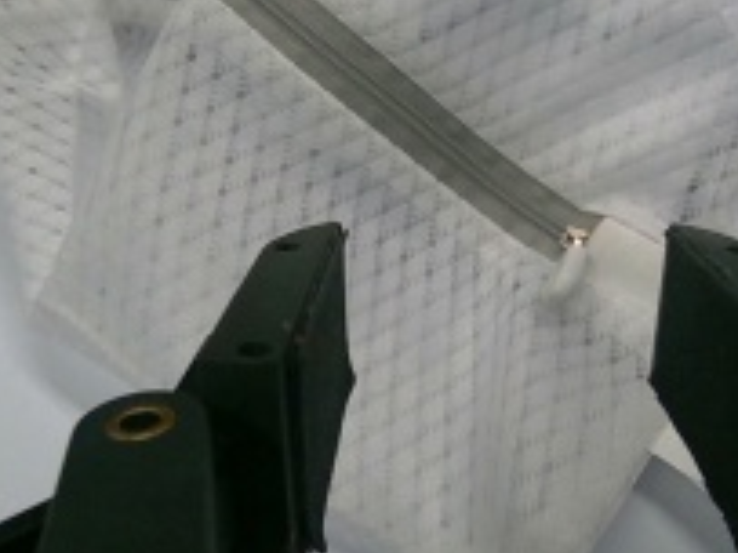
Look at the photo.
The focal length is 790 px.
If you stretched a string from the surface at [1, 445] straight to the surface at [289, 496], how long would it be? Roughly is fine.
Roughly 14 centimeters
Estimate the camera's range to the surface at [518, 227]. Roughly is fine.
Roughly 18 centimeters
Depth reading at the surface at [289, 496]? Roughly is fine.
Roughly 8 centimeters
